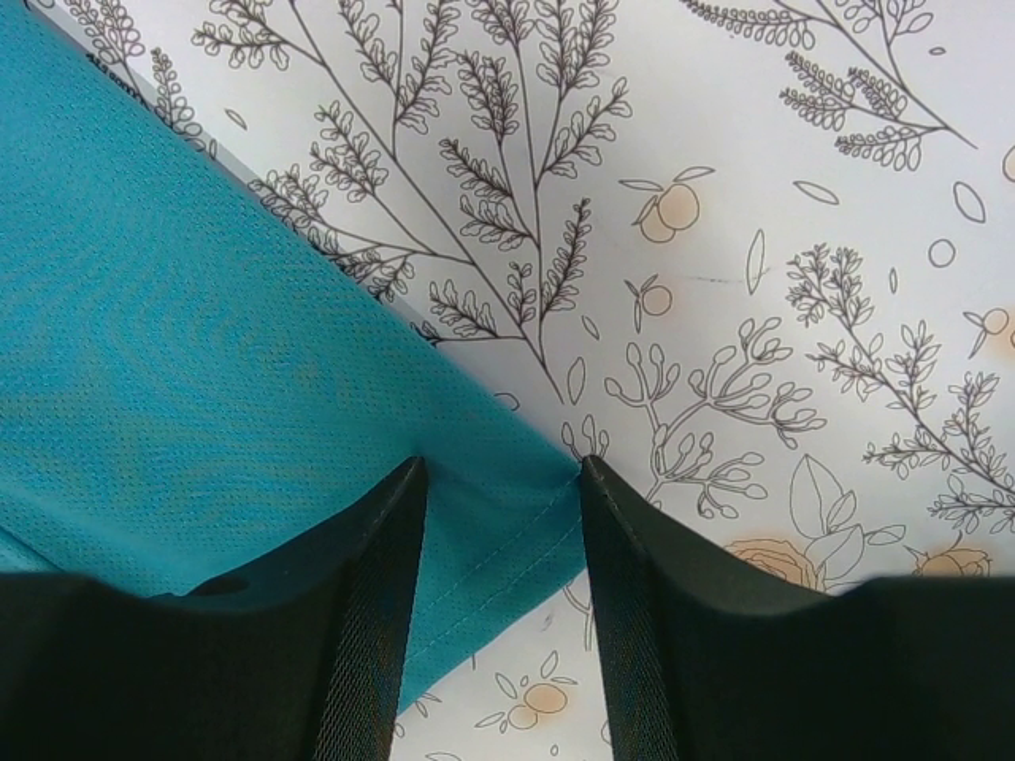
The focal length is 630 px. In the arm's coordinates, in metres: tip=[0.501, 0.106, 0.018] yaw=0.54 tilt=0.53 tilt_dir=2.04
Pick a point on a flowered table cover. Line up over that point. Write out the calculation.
Flowered table cover: at (703, 230)
Where the gripper would land: (502, 463)
Gap right in the image: about 0.044 m
Gap up in the image: about 0.055 m
Image right, in the arm's axes = (cos(yaw), sin(yaw)) = (cos(0.54), sin(0.54)) = (0.858, 0.514)
Image up, in the arm's axes = (-sin(yaw), cos(yaw)) = (-0.514, 0.858)
Move = gap right * image right + gap up * image up = 0.044 * (0.858, 0.514) + 0.055 * (-0.514, 0.858) = (0.009, 0.070) m
New position = tip + move = (0.501, 0.106) + (0.009, 0.070) = (0.510, 0.176) m
Length of the move = sqrt(0.009^2 + 0.070^2) = 0.071 m
Lined up before the move (within 0.02 m)? 0.071 >= 0.02, so no
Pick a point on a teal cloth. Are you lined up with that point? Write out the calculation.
Teal cloth: at (206, 392)
Where the gripper would land: (502, 463)
Gap right in the image: about -0.068 m
Gap up in the image: about 0.020 m
Image right, in the arm's axes = (cos(yaw), sin(yaw)) = (cos(0.54), sin(0.54)) = (0.858, 0.514)
Image up, in the arm's axes = (-sin(yaw), cos(yaw)) = (-0.514, 0.858)
Move = gap right * image right + gap up * image up = -0.068 * (0.858, 0.514) + 0.020 * (-0.514, 0.858) = (-0.069, -0.018) m
New position = tip + move = (0.501, 0.106) + (-0.069, -0.018) = (0.432, 0.088) m
Length of the move = sqrt((-0.069)^2 + (-0.018)^2) = 0.071 m
Lined up (within 0.02 m)? 0.071 >= 0.02, so no
